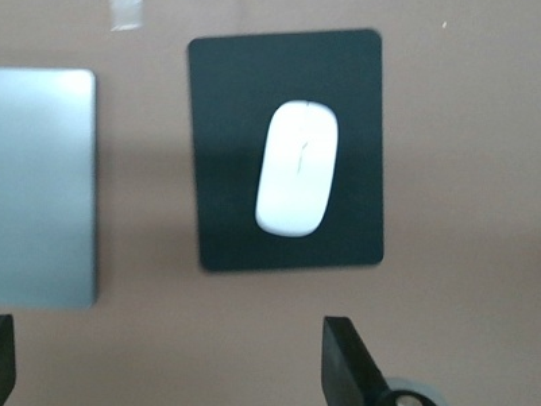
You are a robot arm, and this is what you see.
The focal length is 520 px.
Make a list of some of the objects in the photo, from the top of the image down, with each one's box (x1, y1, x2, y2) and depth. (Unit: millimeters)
- black mouse pad: [189, 30, 383, 271], 444 mm
- white computer mouse: [255, 100, 339, 237], 452 mm

